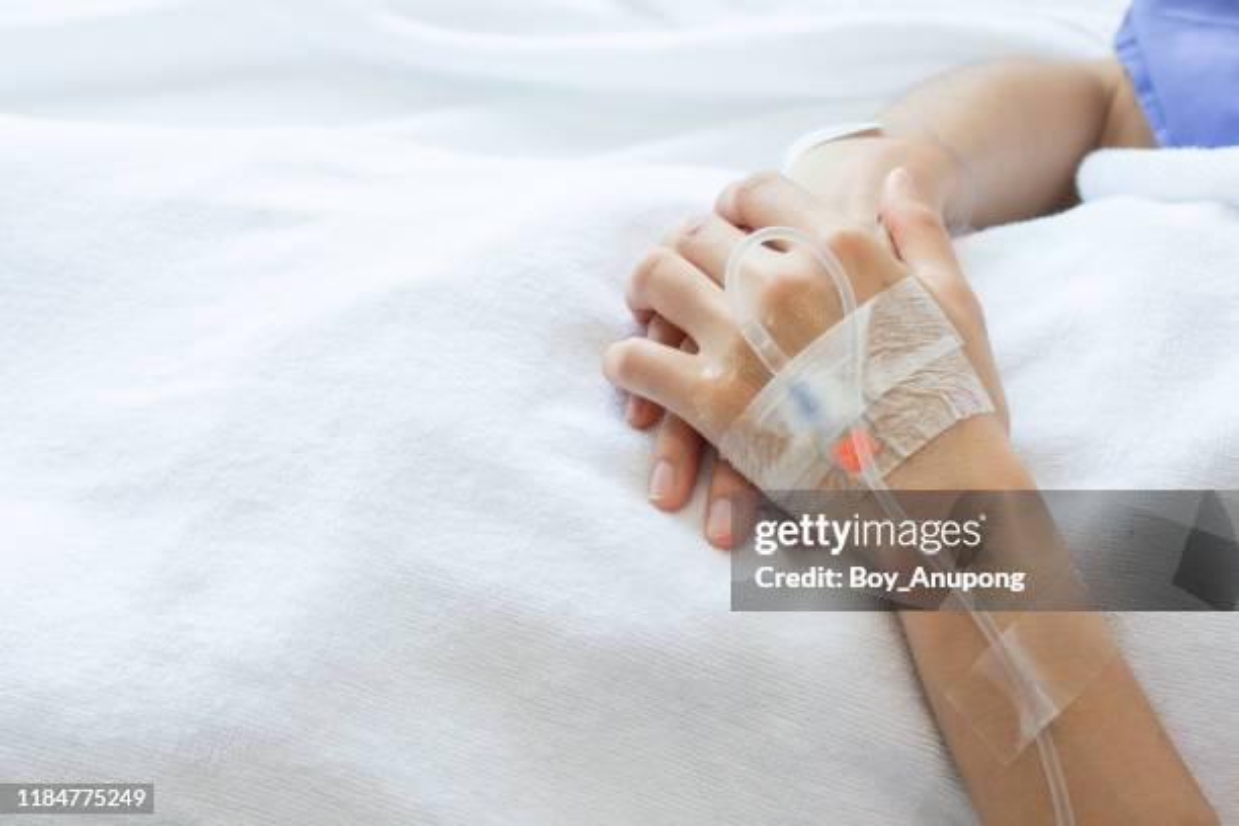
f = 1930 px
the medical tape on hand at 859,389 width	1.9 inches
distance camera to the white wristband	30.5 inches
sensor-to-medical tape on hand at 859,389 distance	24.5 inches
